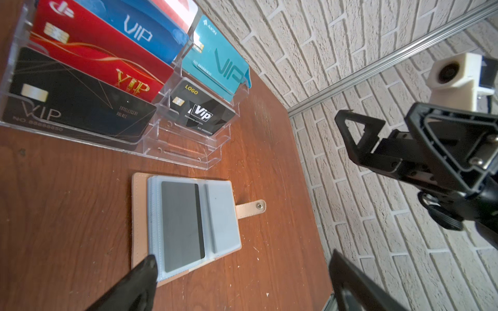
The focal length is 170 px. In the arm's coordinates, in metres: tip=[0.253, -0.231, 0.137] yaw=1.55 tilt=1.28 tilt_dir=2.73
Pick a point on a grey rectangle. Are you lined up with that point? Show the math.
Grey rectangle: pixel (182, 221)
Spot straight below the gripper: (130, 277)
Offset right in the picture ≈ 0.033 m
Offset up in the picture ≈ 0.053 m
Picture right, in the arm's axes = (cos(yaw), sin(yaw)) = (cos(1.55), sin(1.55)) = (0.021, 1.000)
Picture up, in the arm's axes = (-sin(yaw), cos(yaw)) = (-1.000, 0.021)
Move = offset right × picture right + offset up × picture up = 0.033 × (0.021, 1.000) + 0.053 × (-1.000, 0.021) = (-0.052, 0.034) m
Target = tip + move = (0.253, -0.231) + (-0.052, 0.034) = (0.201, -0.197) m
Length of the move = √((-0.052)² + 0.034²) = 0.062 m
Lined up (within 0.02 m)? 0.062 ≥ 0.02, so no
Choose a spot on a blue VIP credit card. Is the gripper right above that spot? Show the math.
Blue VIP credit card: pixel (213, 62)
Spot straight below the gripper: (130, 277)
Offset right in the picture ≈ -0.020 m, ignoring height (the point only appears right of the landing spot because of the viewpoint)
Offset up in the picture ≈ 0.206 m
Picture right, in the arm's axes = (cos(yaw), sin(yaw)) = (cos(1.55), sin(1.55)) = (0.021, 1.000)
Picture up, in the arm's axes = (-sin(yaw), cos(yaw)) = (-1.000, 0.021)
Move = offset right × picture right + offset up × picture up = -0.020 × (0.021, 1.000) + 0.206 × (-1.000, 0.021) = (-0.206, -0.016) m
Target = tip + move = (0.253, -0.231) + (-0.206, -0.016) = (0.047, -0.247) m
Length of the move = √((-0.206)² + (-0.016)²) = 0.207 m
Lined up (within 0.02 m)? 0.207 ≥ 0.02, so no
